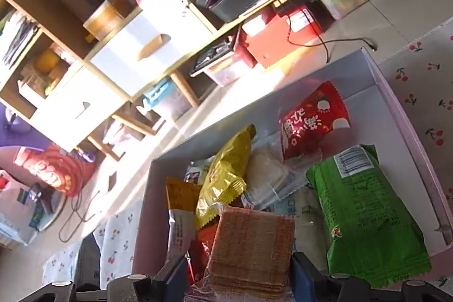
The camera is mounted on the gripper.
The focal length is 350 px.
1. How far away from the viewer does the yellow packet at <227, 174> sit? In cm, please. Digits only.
26.1
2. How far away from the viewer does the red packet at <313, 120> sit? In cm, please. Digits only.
27.9
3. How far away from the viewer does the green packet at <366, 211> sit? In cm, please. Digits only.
17.3
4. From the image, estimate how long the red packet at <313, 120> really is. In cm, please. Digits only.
6.6
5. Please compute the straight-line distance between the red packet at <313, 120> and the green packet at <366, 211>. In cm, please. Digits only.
12.4
